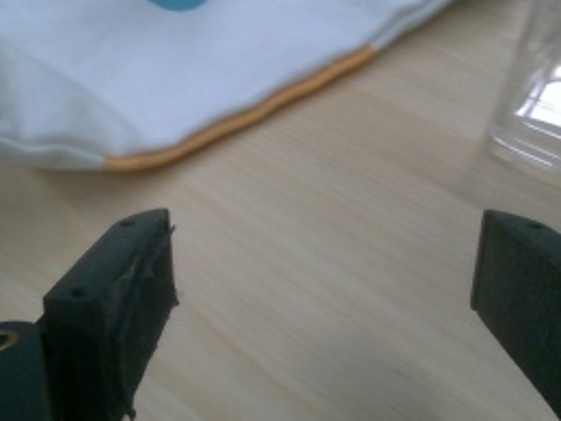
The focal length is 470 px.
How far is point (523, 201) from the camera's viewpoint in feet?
0.534

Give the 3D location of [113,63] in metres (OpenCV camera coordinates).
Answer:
(-0.075, -0.066, 0.209)

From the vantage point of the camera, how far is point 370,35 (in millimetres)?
209

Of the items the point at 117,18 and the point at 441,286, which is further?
the point at 117,18

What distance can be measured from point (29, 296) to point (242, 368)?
0.078 m

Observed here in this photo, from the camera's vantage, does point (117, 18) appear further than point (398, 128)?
Yes

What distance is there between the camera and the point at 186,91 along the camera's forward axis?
198 mm

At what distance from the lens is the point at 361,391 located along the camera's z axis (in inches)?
5.17

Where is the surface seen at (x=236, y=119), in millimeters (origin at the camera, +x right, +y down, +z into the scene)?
(-18, -38, 194)

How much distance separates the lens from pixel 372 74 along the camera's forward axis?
0.206m

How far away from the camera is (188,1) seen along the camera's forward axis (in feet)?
0.736

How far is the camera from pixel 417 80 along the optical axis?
202mm

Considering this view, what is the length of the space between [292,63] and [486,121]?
0.274 feet

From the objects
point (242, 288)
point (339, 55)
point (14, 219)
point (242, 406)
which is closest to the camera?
point (242, 406)

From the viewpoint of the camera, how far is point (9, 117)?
0.157 m

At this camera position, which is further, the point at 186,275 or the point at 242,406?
the point at 186,275

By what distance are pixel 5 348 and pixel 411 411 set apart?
10.4cm

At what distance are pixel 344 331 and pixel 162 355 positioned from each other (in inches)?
2.17

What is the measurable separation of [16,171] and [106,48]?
69mm

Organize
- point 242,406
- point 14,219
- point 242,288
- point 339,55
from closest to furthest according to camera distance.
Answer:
point 242,406 → point 242,288 → point 14,219 → point 339,55

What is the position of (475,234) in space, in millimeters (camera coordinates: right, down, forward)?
(66, 8, 157)

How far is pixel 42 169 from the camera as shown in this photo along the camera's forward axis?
0.622 feet

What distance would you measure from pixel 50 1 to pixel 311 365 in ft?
0.675
